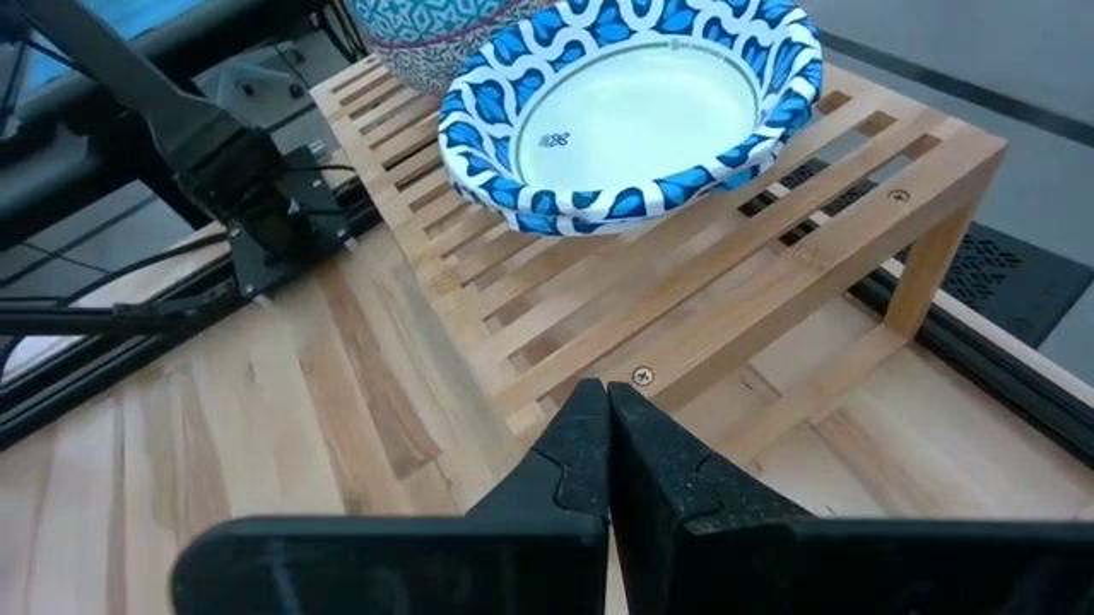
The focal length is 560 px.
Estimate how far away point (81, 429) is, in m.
0.546
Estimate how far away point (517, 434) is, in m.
0.232
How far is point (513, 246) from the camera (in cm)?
29.3
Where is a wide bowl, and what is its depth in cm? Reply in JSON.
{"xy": [631, 103], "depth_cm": 31.4}
